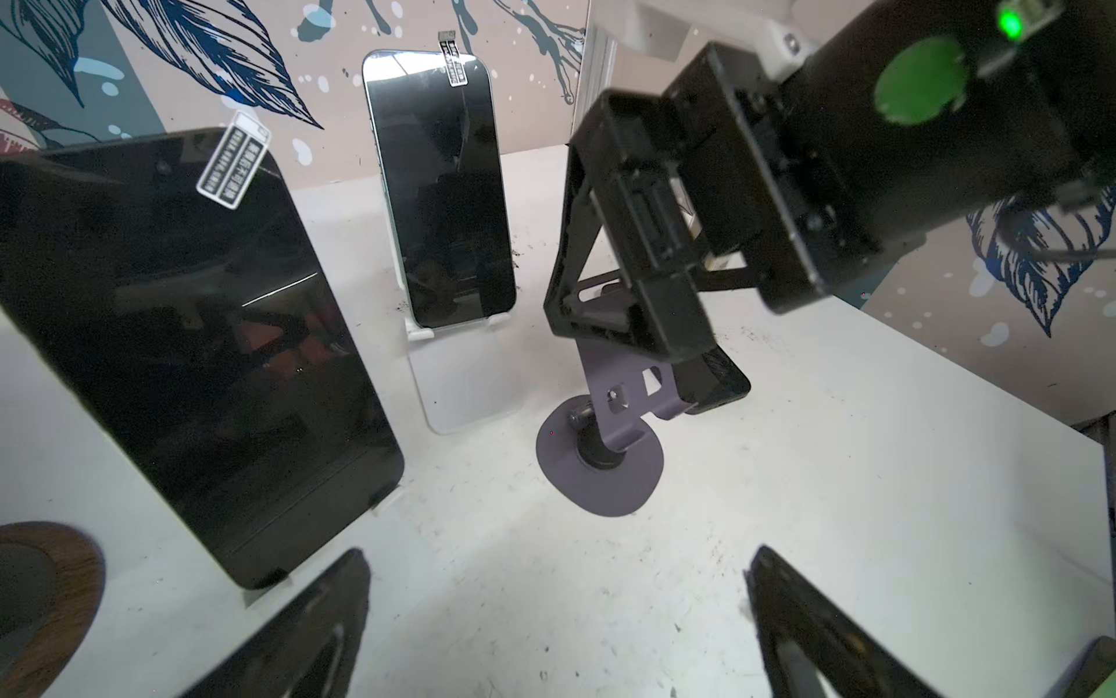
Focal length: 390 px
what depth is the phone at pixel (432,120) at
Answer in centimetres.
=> 22.6 centimetres
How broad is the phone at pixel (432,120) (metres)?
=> 0.071 metres
